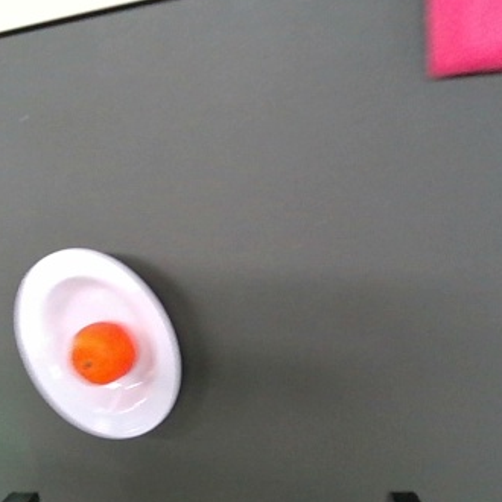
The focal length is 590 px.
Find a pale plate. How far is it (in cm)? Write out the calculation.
Location: (76, 288)
Endpoints: (53, 255), (142, 433)
Size in pixels = √((142 - 53)² + (433 - 255)²) = 199 px
True size ≈ 21.6 cm
Depth = focal length · true size / size in pixels = 590 · 21.6 / 199 = 64.0 cm
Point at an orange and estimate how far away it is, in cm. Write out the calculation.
Location: (104, 349)
Endpoints: (73, 367), (132, 338)
Size in pixels = √((132 - 73)² + (367 - 338)²) = 66 px
True size ≈ 6.8 cm
Depth = focal length · true size / size in pixels = 590 · 6.8 / 66 = 60.8 cm
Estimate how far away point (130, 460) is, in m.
0.712
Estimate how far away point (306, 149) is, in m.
0.503
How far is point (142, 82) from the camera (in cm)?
55.4
